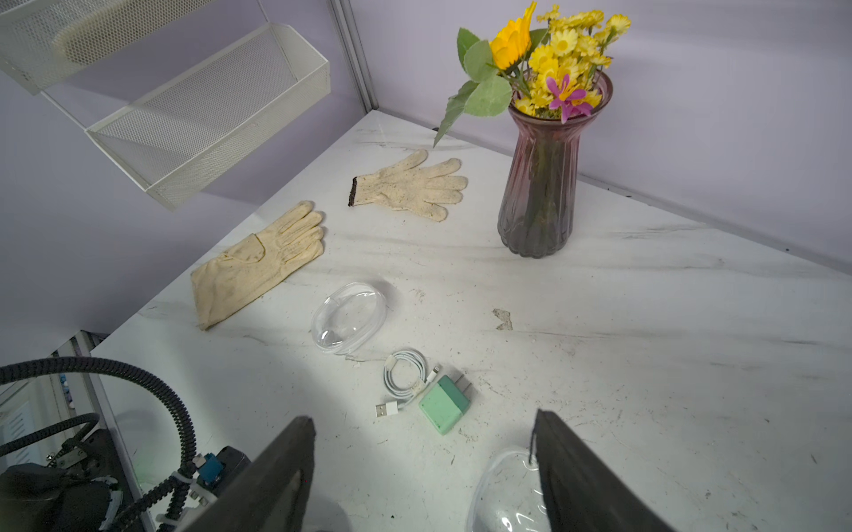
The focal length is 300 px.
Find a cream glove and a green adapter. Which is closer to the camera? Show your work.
Cream glove: pixel (235, 278), depth ≈ 51.9 cm
Green adapter: pixel (445, 403), depth ≈ 33.4 cm
Compare the depths: 33.4 < 51.9
Closer: green adapter
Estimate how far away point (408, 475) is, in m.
0.327
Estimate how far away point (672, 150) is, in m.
0.419
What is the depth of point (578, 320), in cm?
38.4
